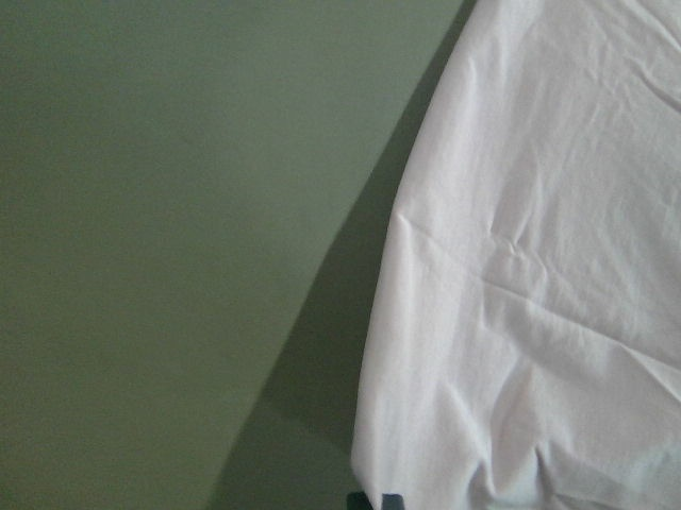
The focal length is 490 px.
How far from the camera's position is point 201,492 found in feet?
0.662

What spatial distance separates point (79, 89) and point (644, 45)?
0.263 meters

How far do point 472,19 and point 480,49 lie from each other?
0.015m

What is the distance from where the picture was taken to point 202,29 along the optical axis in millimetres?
218

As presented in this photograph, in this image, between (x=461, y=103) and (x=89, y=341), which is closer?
(x=89, y=341)

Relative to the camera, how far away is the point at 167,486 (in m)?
0.201

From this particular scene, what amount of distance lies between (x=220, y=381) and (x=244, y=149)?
100 mm

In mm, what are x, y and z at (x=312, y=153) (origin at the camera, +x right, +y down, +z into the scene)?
(-13, -46, 219)

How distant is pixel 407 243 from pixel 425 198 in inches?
0.98

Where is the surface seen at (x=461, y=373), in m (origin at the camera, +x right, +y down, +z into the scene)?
(0.050, 0.048, 0.205)

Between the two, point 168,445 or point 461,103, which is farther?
point 461,103

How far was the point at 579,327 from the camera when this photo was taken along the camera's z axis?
217mm

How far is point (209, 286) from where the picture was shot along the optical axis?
0.209 metres

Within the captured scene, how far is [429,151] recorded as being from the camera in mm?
222

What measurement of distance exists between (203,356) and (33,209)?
0.306ft

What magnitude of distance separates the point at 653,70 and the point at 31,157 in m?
0.287

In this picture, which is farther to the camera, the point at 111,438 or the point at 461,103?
the point at 461,103

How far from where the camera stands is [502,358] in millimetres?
212

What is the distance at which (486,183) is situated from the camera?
0.738ft

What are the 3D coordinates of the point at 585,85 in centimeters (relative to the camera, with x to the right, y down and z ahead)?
(11.6, -8.2, 23.4)

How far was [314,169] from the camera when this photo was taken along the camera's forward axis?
218 millimetres
